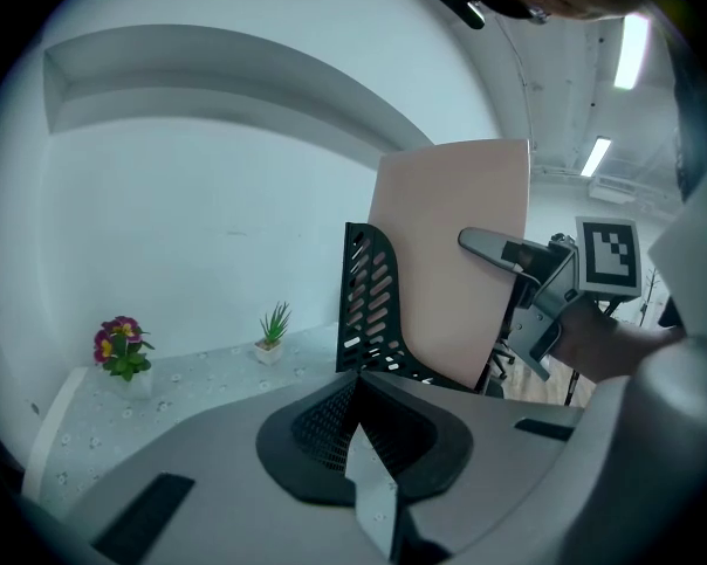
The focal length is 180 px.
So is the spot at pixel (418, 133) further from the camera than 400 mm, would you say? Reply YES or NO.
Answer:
YES.
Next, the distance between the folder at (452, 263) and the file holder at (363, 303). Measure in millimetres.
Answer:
151
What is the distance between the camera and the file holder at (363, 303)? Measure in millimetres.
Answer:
290
